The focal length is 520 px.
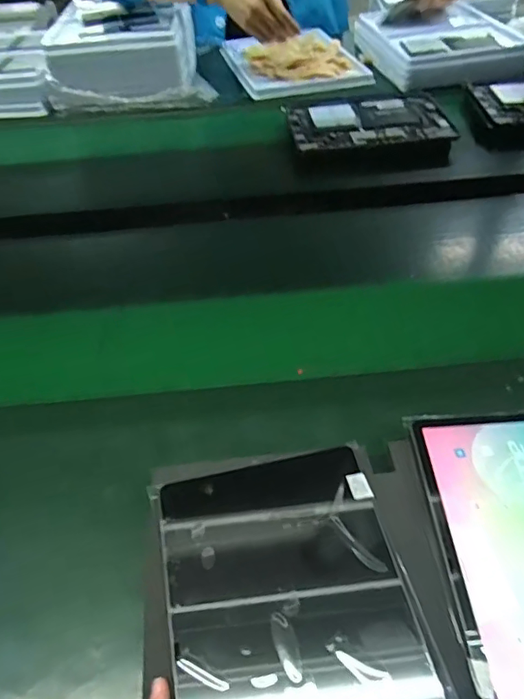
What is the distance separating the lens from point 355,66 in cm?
103.9

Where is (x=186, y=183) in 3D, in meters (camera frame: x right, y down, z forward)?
(-0.151, -0.331, 1.040)

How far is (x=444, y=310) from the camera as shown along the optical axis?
72.8cm

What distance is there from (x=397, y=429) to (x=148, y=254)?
50.1cm

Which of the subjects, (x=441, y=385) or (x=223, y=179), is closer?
(x=441, y=385)

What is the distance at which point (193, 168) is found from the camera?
1.018 metres

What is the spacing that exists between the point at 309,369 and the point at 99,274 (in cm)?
35.5

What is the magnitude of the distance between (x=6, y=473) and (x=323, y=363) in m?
0.486

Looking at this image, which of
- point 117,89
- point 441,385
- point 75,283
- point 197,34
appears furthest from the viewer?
point 197,34

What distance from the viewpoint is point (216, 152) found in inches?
38.37

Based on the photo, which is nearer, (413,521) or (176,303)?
(413,521)

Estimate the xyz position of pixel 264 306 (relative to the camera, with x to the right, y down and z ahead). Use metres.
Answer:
(0.004, -0.069, 0.833)

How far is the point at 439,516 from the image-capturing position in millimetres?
405

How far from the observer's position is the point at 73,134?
3.319 feet

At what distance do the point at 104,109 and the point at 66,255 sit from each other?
36.5cm

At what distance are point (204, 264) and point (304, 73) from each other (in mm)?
493

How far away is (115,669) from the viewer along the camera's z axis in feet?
1.234

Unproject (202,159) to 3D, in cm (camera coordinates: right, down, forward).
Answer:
(-11.3, -36.4, 100.0)

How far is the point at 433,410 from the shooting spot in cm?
49.2

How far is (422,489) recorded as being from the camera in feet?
1.384

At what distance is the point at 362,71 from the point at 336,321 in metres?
0.544

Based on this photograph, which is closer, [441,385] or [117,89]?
[441,385]

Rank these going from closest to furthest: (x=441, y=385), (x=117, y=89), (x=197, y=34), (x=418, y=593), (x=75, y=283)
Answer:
(x=418, y=593), (x=441, y=385), (x=75, y=283), (x=117, y=89), (x=197, y=34)
